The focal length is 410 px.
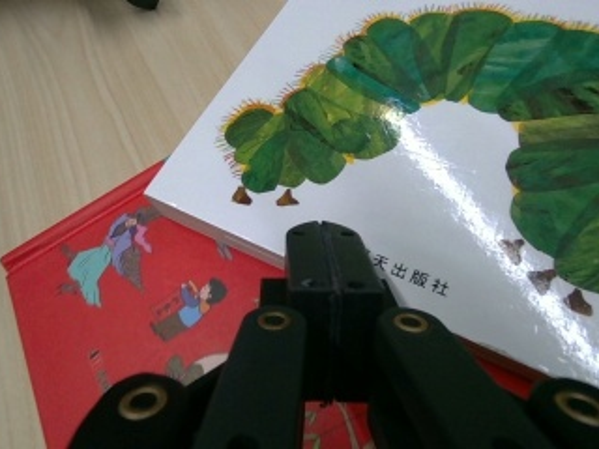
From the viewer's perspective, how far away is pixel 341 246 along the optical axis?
3.54 inches

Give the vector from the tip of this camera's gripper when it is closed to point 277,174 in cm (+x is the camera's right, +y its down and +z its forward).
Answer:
(-1.0, -2.3, 2.0)

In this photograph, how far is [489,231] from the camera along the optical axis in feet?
0.371

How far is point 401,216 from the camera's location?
11.7 cm

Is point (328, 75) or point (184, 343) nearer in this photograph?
point (184, 343)

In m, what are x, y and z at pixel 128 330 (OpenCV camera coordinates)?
(-0.054, 0.033, 0.125)

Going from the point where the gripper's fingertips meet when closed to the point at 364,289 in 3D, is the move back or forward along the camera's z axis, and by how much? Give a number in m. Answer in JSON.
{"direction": "back", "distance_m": 0.038}

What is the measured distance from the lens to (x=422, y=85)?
13.9cm

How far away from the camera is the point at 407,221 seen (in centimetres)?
11.6

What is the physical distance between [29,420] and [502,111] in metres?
0.178

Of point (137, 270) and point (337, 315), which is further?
point (137, 270)

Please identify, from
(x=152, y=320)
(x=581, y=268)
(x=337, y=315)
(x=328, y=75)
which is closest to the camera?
(x=337, y=315)

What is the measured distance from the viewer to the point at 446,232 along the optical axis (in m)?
0.115

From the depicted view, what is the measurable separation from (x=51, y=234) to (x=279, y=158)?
0.091 meters

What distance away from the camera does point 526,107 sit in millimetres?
129

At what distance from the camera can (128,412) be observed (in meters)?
0.051

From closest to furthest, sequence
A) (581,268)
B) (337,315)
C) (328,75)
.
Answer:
1. (337,315)
2. (581,268)
3. (328,75)

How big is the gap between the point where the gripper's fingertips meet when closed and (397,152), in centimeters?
4.3

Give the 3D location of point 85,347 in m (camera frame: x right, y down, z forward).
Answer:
(-0.068, 0.039, 0.125)

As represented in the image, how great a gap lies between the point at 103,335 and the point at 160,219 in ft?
0.141

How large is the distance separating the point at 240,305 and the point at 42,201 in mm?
109

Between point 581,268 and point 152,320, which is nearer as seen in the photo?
point 581,268

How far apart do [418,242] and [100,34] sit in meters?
0.212

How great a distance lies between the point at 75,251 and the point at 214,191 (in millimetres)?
58

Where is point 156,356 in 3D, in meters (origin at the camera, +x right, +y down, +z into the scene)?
(-0.043, 0.040, 0.120)

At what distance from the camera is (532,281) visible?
10.5 centimetres

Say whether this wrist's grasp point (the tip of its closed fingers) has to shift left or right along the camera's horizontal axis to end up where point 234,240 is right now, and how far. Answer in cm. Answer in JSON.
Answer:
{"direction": "left", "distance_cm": 2.3}
